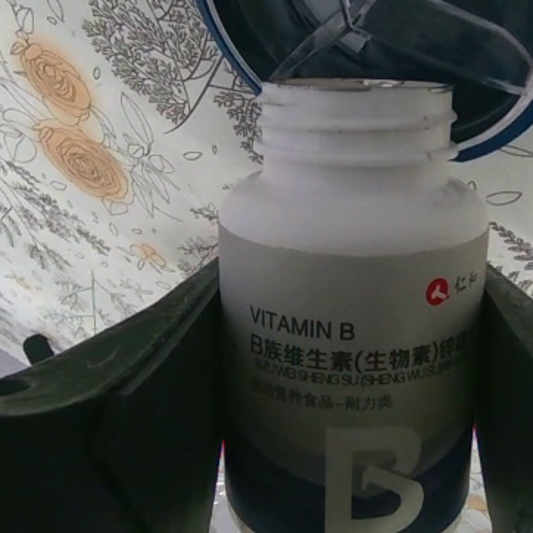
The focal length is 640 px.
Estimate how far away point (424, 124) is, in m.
0.099
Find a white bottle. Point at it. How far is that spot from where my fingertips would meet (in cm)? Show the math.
Where the fingertips would meet: at (351, 266), depth ~ 14.9 cm
White bottle: at (351, 224), depth ~ 9.8 cm
Forward = object depth - fingertip depth = 9.8 - 14.9 = -5.1 cm
Right of the fingertips ~ 0.1 cm
Down from the fingertips ~ -1.3 cm
Total distance = sqrt(forward**2 + right**2 + down**2) = sqrt((-5.1)**2 + 0.1**2 + (-1.3)**2) = 5.3 cm
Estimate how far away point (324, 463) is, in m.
0.105
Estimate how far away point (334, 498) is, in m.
0.107
